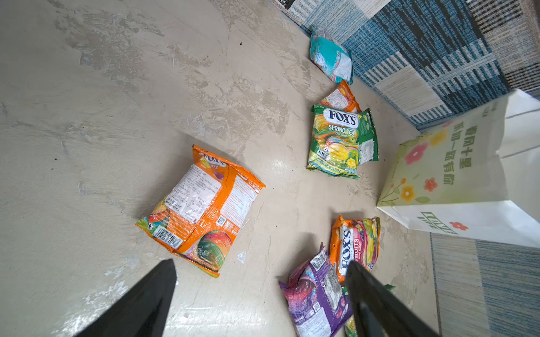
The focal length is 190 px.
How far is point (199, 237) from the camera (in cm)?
25.2
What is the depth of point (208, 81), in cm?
33.4
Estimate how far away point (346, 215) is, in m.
0.46
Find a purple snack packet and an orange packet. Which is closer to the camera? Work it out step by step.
Purple snack packet: at (319, 309), depth ≈ 32.1 cm
Orange packet: at (195, 221), depth ≈ 24.7 cm
Compare the depths: 24.7 < 32.1
Answer: orange packet
